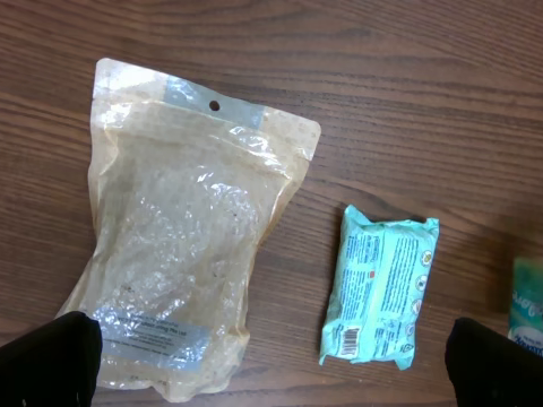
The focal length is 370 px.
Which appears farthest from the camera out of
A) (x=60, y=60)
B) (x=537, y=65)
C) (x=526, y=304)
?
(x=537, y=65)

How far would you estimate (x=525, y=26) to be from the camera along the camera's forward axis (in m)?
0.307

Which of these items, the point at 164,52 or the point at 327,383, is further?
the point at 327,383

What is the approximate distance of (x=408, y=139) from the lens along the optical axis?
301mm

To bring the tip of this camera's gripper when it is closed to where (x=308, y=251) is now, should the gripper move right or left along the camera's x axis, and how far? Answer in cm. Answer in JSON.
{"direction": "right", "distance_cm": 3.1}

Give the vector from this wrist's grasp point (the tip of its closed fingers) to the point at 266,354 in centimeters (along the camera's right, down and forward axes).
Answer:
(-0.3, 8.9, 20.4)

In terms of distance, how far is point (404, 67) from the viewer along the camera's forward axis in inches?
11.64

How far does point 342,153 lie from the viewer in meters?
0.294

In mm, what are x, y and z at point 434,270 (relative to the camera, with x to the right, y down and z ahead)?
(139, 57, 313)

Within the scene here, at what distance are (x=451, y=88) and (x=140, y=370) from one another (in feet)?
1.059

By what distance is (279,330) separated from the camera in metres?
0.299

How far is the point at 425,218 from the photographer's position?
0.308m

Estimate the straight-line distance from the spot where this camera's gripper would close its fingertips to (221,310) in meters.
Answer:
0.169

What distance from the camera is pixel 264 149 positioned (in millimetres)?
262

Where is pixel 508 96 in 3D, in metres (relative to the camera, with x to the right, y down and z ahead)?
(0.201, -0.091, 0.310)

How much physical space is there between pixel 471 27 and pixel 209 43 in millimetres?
213

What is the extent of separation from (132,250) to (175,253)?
0.091 ft

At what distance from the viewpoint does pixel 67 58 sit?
26.1 centimetres

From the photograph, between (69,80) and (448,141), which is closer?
(69,80)

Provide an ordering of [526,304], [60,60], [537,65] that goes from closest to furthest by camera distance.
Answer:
[60,60], [526,304], [537,65]

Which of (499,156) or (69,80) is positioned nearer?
(69,80)

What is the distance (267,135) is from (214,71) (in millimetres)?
66

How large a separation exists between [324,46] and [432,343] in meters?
0.265

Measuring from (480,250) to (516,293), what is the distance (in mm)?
43

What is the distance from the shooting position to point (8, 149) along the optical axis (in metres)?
0.261

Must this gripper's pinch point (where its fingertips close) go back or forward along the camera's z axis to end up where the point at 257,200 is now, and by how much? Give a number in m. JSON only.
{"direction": "forward", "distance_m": 0.163}

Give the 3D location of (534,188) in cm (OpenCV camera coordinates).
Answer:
(23.0, -1.3, 32.0)
